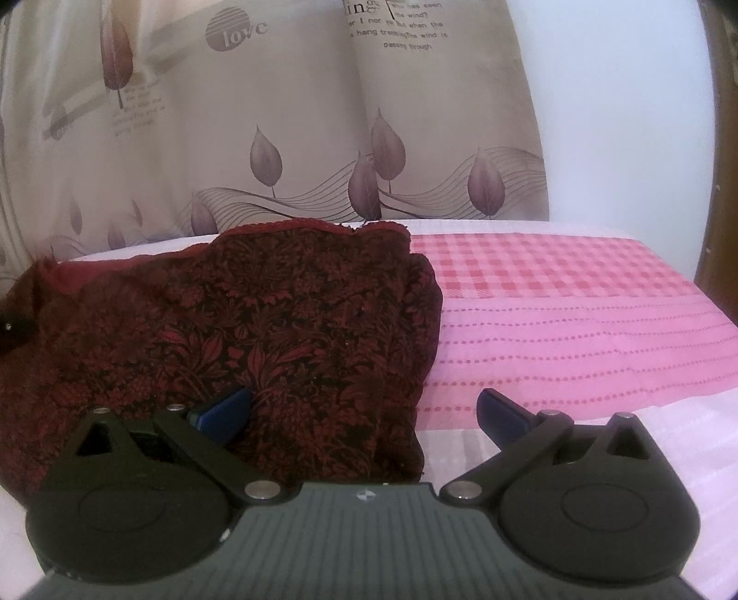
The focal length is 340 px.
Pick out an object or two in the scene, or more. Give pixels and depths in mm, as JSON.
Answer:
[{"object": "white wall", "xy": [623, 116], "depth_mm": 357}]

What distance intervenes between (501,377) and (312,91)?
436 mm

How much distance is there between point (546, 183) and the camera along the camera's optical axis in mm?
438

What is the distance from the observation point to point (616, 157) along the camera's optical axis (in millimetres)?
396

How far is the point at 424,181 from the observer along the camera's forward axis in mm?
446

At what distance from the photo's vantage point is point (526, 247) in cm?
36.5

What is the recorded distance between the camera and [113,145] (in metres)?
0.460

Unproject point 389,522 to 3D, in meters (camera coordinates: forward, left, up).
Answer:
(0.048, -0.004, -0.035)

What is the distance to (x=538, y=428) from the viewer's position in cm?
7.7

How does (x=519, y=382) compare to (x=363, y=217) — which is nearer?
(x=519, y=382)

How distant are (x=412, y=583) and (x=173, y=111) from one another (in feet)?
2.025

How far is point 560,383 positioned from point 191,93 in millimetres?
594

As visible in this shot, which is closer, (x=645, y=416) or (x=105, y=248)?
(x=645, y=416)

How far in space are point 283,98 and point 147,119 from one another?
0.244 m

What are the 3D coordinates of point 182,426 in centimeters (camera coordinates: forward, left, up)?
(7.5, 4.6, -3.1)

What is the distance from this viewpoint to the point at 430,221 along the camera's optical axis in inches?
18.20

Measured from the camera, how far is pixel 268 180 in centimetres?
49.4

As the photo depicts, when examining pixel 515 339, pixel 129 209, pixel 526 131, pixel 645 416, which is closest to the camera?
pixel 645 416
